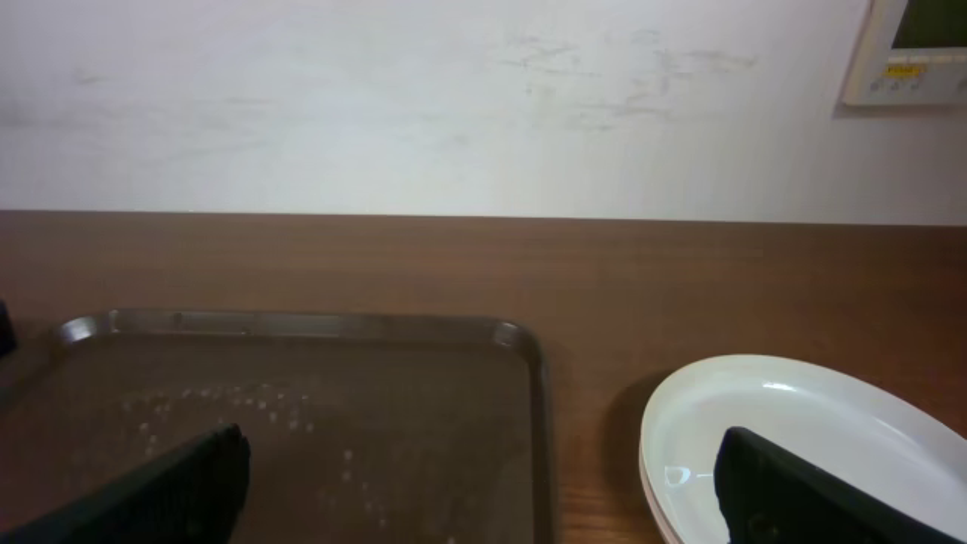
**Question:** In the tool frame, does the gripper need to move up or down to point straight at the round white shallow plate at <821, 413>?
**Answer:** down

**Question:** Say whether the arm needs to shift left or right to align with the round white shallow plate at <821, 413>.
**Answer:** right

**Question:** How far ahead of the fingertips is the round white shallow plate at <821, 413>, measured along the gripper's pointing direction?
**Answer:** 0.177 meters

